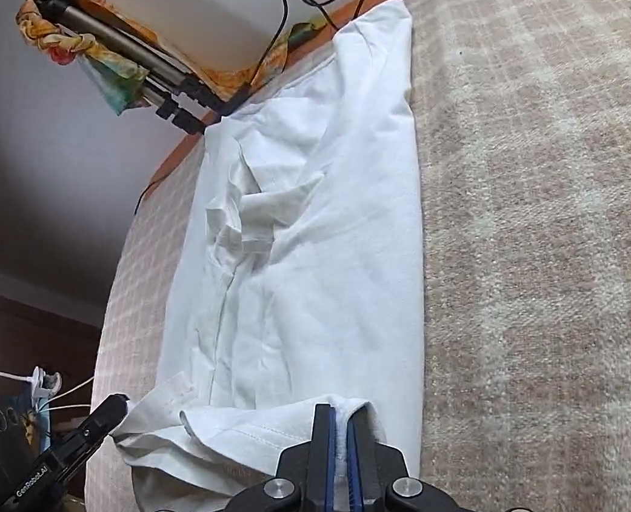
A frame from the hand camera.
Operator: Along the viewing direction, how far away is the spot at pixel (494,33)?
Robot: 169 mm.
Operator: Locate the plaid bed blanket with one point.
Robot: (542,259)
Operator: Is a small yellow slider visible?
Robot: No.
Operator: which is deeper the spot at pixel (42,145) or the spot at pixel (104,34)
Robot: The spot at pixel (42,145).
